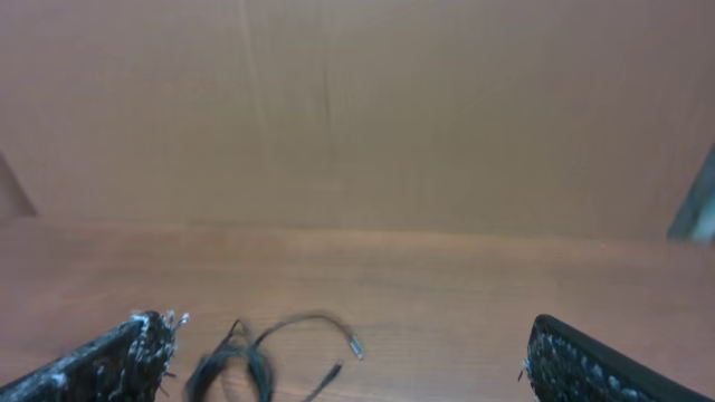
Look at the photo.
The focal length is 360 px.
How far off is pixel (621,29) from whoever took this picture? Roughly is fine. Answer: 22in
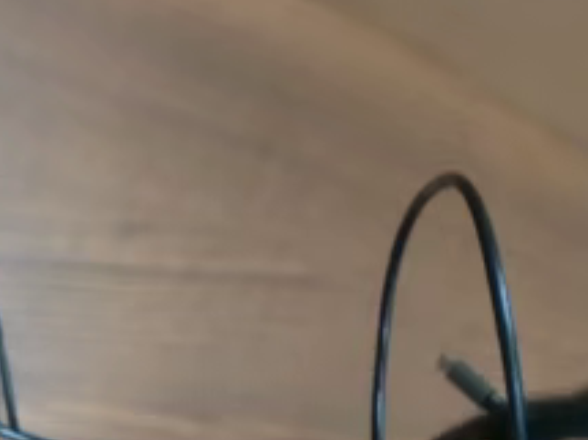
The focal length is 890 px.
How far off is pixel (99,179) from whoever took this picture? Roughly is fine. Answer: 23in
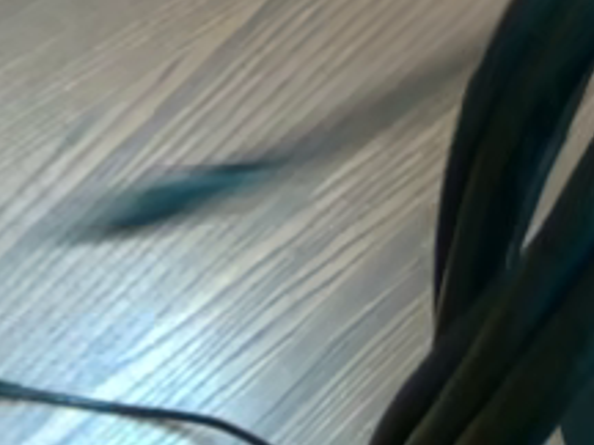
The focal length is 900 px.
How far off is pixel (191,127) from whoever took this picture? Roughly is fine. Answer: 21in
